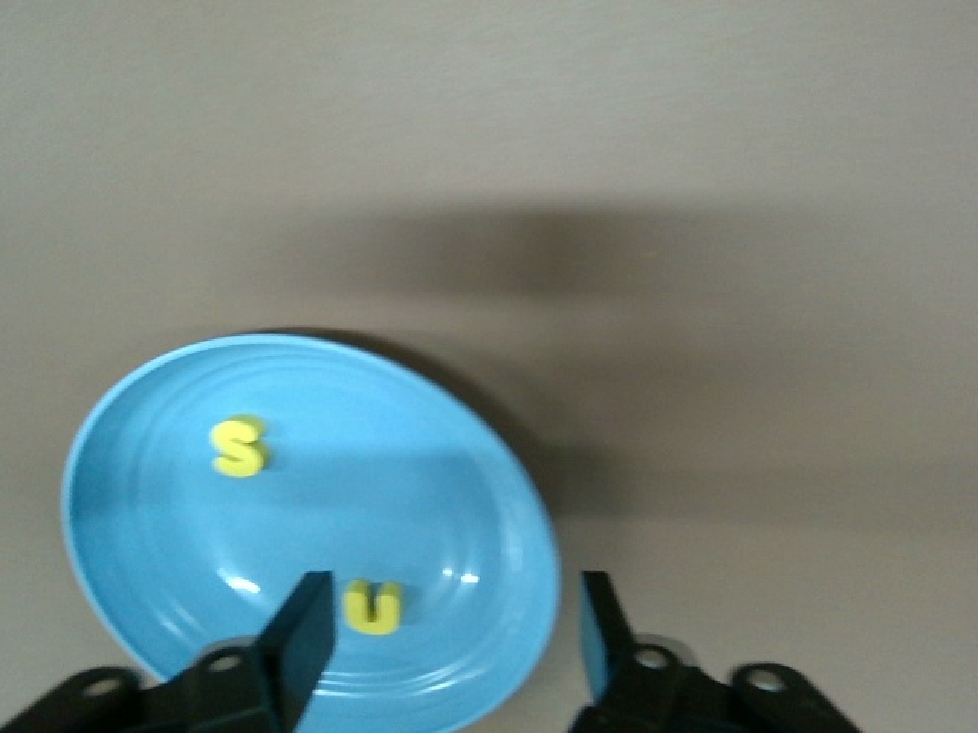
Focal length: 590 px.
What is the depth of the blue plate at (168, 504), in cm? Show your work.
Real size ~ 19.3 cm
Opposite edges: (74, 444), (554, 625)
Size in the image = sqrt((554 - 74)**2 + (625 - 444)**2) = 513 px
Distance from the camera = focal length * real size / size in the image = 590 * 19.3 / 513 = 22.2 cm
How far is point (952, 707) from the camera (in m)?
0.259
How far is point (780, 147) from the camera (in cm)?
18.4
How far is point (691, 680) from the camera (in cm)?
10.9
